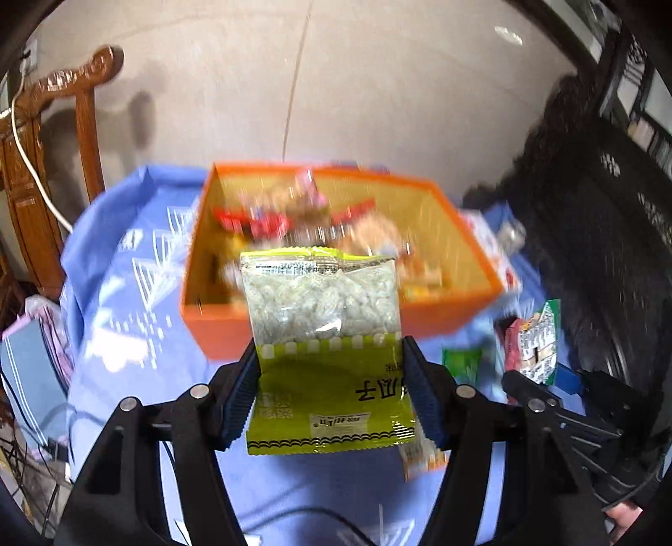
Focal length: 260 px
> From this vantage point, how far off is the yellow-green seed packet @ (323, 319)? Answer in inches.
4.0
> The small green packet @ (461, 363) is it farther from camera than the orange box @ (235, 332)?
Yes.
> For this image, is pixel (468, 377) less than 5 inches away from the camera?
No.
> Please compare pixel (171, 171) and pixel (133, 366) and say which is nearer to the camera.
pixel (133, 366)
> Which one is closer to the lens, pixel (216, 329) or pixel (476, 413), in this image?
pixel (476, 413)
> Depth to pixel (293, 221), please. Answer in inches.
12.7
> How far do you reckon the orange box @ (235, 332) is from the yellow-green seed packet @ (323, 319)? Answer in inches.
4.8
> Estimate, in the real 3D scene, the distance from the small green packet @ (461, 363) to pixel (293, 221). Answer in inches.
11.2
